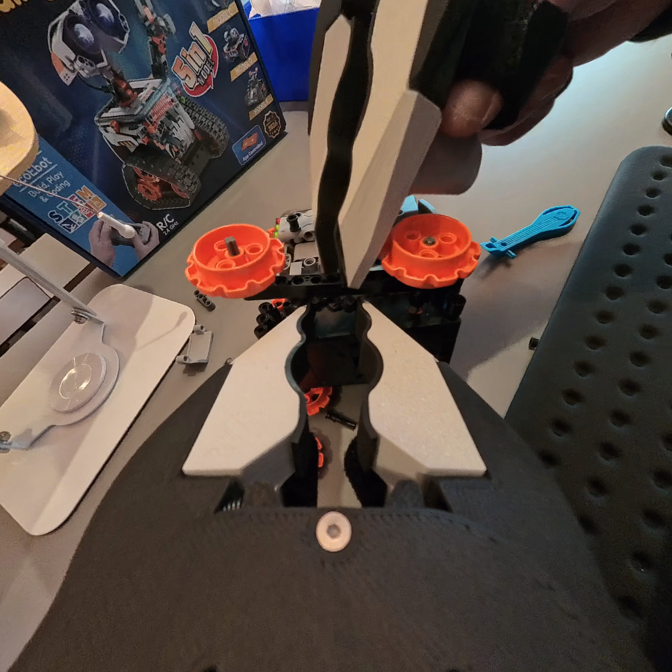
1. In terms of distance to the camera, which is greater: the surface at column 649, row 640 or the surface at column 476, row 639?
the surface at column 649, row 640
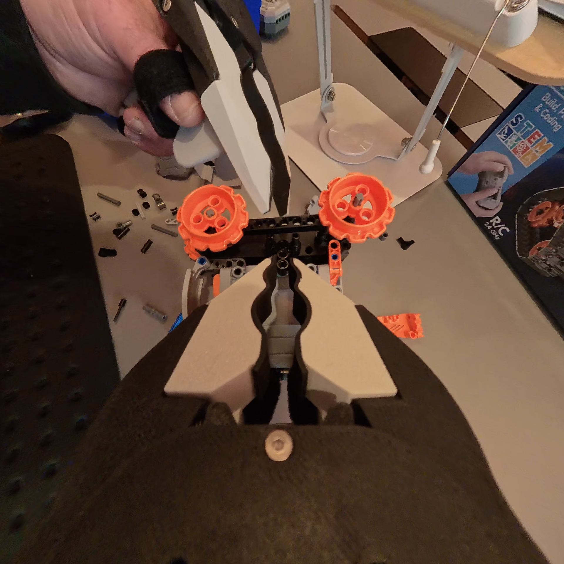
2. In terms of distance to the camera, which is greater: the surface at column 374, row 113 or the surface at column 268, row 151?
the surface at column 374, row 113
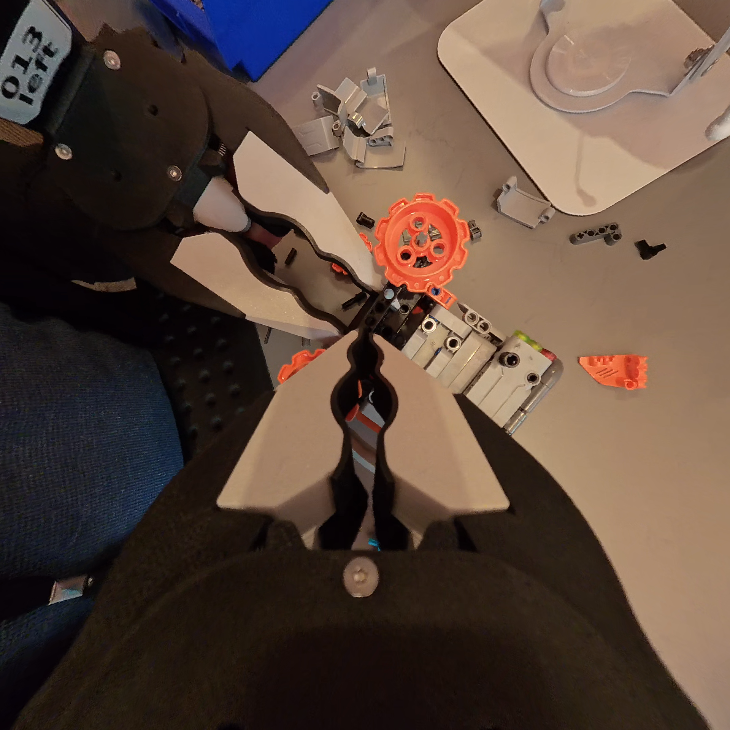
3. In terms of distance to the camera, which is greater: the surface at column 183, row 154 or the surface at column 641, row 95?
the surface at column 641, row 95
